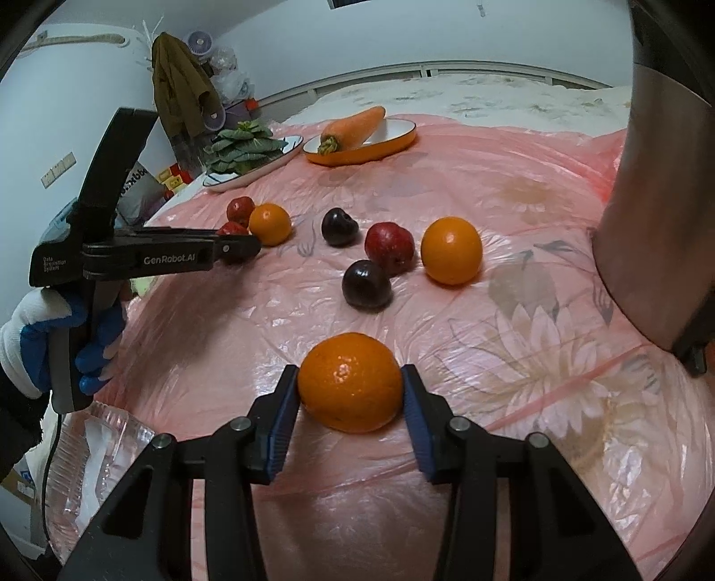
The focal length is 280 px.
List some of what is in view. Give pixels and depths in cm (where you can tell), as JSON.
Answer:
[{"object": "orange", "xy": [350, 384], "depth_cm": 9.4}, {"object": "clear plastic container", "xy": [103, 446]}]

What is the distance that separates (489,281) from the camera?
145mm

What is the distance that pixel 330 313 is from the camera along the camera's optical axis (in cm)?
16.0

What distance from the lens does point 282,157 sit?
1.190 ft

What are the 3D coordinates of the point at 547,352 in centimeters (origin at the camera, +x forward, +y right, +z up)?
(10.6, 9.6, -2.6)

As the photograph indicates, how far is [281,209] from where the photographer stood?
0.740ft

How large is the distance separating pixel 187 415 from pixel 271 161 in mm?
352

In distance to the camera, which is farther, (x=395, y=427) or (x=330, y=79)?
(x=330, y=79)

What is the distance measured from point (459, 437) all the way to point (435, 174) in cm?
24.5

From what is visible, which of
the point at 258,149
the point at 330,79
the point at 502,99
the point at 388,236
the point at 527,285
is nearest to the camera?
the point at 527,285

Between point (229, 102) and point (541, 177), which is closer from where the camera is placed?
point (541, 177)

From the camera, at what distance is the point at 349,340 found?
0.107 m

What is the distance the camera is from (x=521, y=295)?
0.435 feet

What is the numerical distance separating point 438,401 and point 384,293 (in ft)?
0.253

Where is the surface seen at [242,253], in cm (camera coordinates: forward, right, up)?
(20.7, -8.6, 3.7)

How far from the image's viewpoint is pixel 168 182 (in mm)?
1401

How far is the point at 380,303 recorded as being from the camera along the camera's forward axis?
15.4cm

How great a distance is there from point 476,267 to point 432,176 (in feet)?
0.457
